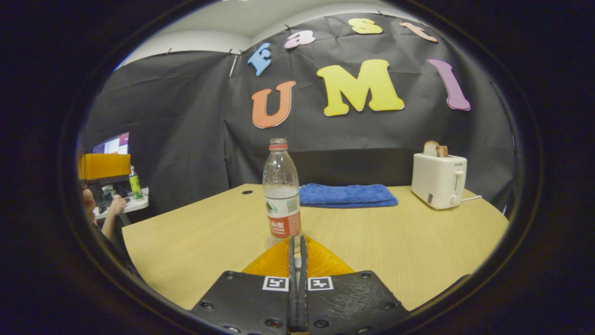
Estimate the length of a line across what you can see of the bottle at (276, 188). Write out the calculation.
True size ~ 5.9 cm
Opposite edges: (264, 190), (299, 186)
Apparent size = sqrt((299 - 264)**2 + (190 - 186)**2) = 35 px
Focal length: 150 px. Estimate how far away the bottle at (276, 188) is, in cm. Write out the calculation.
Distance from the camera = focal length * true size / apparent size = 150 * 5.9 / 35 = 25.3 cm
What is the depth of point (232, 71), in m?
0.777
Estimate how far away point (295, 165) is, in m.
0.719
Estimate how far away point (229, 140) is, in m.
0.903
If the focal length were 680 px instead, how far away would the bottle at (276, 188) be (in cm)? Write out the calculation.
Distance from the camera = focal length * true size / apparent size = 680 * 5.9 / 35 = 114.6 cm
